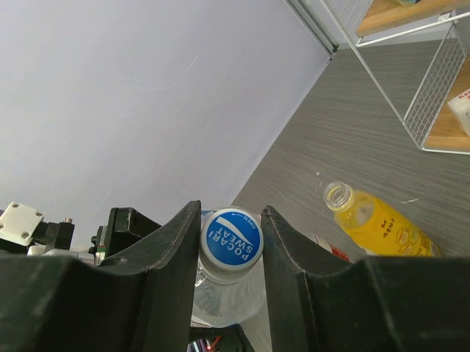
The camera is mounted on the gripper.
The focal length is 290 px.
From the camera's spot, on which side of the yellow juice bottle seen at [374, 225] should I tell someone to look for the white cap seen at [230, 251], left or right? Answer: Left.
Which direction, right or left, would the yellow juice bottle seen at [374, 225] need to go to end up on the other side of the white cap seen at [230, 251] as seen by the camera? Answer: Left.
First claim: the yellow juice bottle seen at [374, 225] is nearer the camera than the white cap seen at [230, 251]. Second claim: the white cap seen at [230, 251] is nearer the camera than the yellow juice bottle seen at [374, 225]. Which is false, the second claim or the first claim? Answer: The first claim.
